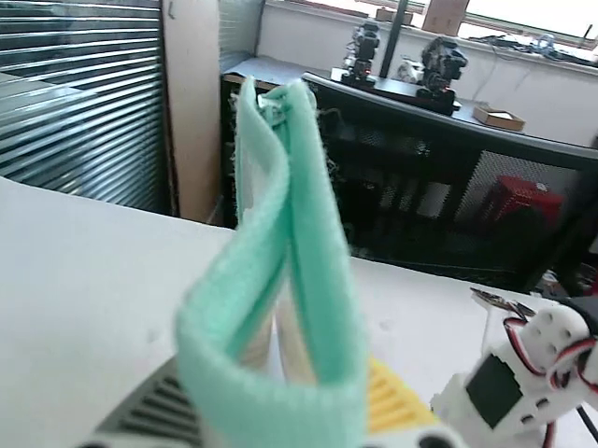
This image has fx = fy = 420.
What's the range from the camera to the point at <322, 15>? From the viewpoint of this photo, the point at <322, 15> is 67.8 inches away.
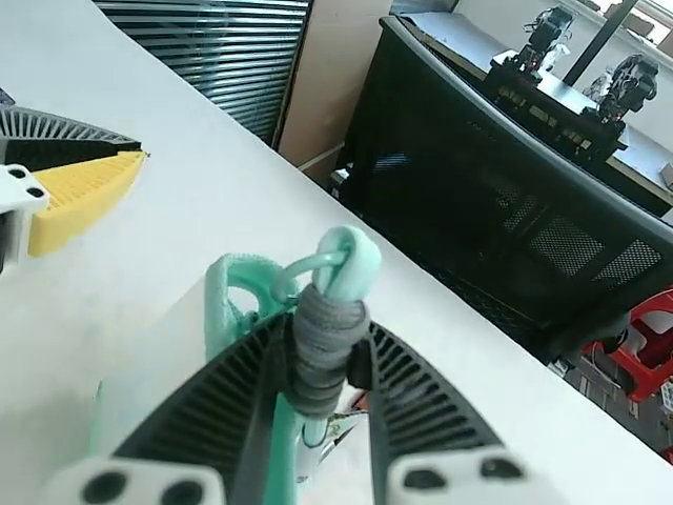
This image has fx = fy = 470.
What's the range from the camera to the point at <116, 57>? From the viewpoint of this photo, the point at <116, 57> is 22.4 inches away.
